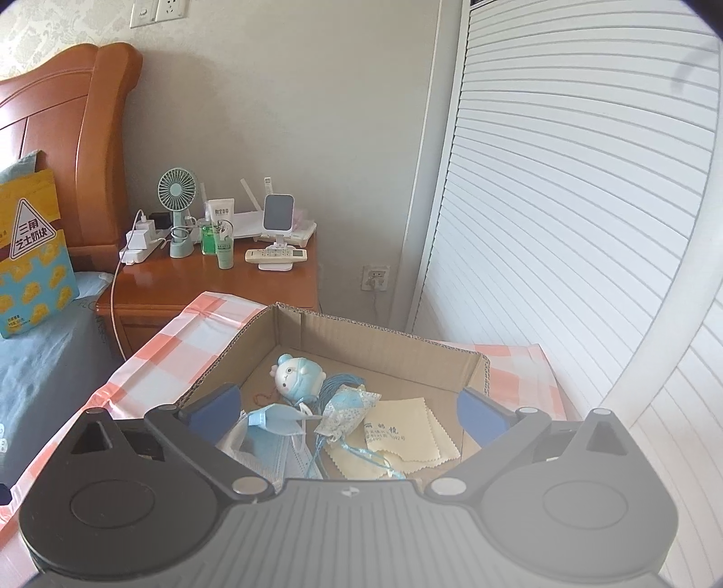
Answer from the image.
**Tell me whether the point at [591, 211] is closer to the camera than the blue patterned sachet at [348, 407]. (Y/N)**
N

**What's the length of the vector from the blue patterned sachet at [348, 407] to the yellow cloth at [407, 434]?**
6.8 cm

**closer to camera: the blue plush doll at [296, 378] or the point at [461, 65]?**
The blue plush doll at [296, 378]

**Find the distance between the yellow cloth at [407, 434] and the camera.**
31.6 cm

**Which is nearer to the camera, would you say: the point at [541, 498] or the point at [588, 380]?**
The point at [541, 498]

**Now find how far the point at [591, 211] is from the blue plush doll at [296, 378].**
42.6 cm

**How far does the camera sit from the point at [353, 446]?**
28.9 cm

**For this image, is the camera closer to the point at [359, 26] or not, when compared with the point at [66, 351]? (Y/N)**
N

